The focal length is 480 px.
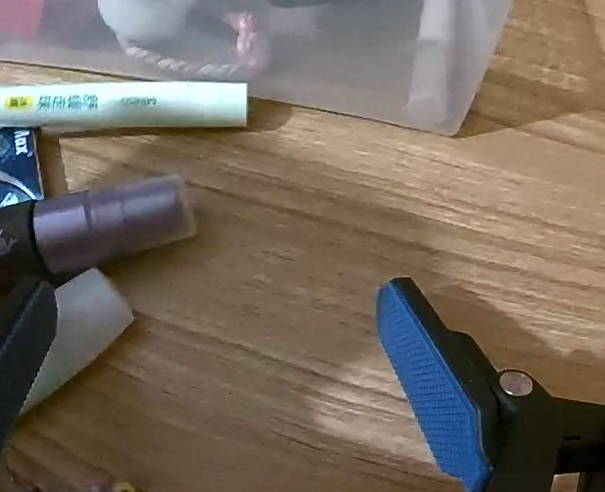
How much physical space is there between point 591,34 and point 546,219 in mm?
122

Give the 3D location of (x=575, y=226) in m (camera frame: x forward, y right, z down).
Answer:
(0.148, 0.095, -0.002)

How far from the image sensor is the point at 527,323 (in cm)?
13.4

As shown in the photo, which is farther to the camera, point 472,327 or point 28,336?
point 472,327

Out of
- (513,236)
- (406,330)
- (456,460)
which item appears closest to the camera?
(456,460)

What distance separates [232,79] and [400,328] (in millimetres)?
106

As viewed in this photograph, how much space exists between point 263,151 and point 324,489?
10.8 centimetres

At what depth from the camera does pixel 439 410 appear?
0.283 ft

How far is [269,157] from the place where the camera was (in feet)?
0.52

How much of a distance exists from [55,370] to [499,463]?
107 mm

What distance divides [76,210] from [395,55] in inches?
4.11

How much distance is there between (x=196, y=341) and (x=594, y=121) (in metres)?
0.17

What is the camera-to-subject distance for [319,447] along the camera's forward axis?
0.389ft

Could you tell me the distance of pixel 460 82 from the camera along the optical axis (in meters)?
0.14

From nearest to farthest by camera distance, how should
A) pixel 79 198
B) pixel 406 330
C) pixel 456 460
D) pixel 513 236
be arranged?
pixel 456 460
pixel 406 330
pixel 79 198
pixel 513 236

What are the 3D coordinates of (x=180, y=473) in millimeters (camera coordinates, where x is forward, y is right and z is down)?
(114, -29, 61)

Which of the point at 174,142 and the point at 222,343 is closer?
the point at 222,343

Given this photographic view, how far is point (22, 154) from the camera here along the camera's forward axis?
14.9 centimetres

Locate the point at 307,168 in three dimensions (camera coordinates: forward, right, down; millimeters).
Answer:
(157, 2, -25)

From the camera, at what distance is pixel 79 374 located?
4.87 inches

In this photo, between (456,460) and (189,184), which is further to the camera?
(189,184)

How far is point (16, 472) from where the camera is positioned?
0.11 metres

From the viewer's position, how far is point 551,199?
0.15 meters
